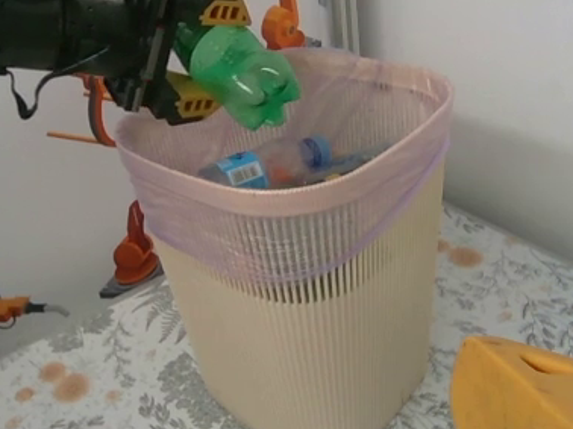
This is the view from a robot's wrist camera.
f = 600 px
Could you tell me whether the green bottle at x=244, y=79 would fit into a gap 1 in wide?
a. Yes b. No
b
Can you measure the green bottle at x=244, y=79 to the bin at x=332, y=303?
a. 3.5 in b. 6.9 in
b
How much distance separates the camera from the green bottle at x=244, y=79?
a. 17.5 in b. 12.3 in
a
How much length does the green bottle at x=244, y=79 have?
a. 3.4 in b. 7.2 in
a
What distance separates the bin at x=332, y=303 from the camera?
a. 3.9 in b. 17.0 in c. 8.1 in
b
